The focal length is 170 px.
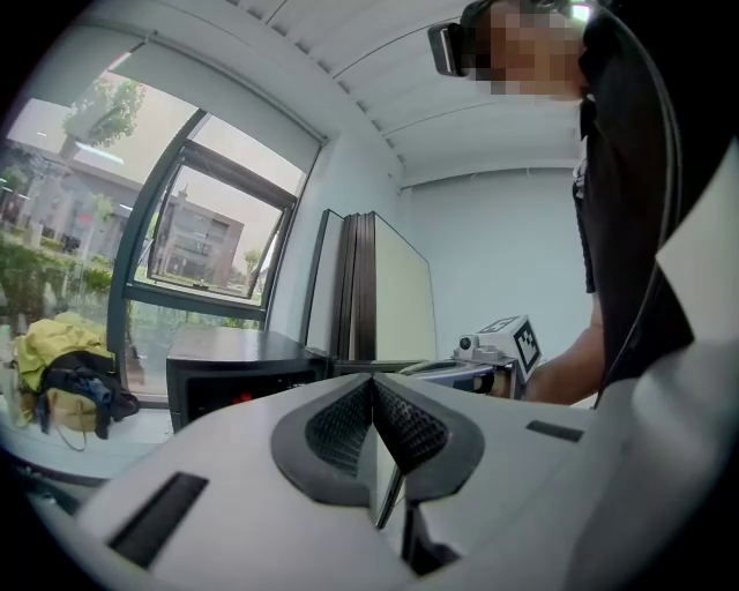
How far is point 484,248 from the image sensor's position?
1332 mm

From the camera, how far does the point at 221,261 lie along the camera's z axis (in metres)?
1.000

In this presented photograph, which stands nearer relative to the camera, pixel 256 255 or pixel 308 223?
pixel 308 223

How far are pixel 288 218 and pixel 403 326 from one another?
1102 mm

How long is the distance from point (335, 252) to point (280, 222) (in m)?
0.545

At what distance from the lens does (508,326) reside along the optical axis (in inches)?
7.34

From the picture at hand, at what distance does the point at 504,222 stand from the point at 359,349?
1.585 m

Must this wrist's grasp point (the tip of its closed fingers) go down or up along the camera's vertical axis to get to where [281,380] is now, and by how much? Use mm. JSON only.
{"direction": "down", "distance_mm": 206}

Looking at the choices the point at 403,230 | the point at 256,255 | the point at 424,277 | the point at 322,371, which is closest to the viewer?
the point at 322,371

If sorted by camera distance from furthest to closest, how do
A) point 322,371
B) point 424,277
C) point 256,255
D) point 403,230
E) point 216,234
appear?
point 403,230
point 424,277
point 256,255
point 216,234
point 322,371

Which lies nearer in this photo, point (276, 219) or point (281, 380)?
point (281, 380)

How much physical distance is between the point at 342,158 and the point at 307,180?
327 millimetres

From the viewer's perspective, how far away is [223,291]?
3.445 ft

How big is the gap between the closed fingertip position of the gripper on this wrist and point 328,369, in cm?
37.6

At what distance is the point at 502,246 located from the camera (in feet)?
4.082

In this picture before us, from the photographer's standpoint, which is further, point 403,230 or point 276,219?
point 403,230

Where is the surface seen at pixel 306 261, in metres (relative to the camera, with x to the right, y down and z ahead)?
(-0.381, -0.192, 0.997)

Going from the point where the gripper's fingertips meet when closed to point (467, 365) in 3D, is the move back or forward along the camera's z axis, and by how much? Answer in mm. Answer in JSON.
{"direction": "forward", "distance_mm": 80}

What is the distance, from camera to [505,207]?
126.0 cm

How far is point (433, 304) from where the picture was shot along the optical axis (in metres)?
1.514

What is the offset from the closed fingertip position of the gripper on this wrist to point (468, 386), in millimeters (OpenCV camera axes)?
(91, 40, 41)

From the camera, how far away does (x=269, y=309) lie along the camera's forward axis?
3.484 ft

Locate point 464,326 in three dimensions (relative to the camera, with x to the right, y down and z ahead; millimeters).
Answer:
(780, 271, 1328)

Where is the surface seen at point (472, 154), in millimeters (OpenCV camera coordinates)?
(1033, -1411, 1331)

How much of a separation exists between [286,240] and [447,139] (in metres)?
1.735

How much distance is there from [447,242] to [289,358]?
1.606 m

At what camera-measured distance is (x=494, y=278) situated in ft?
4.102
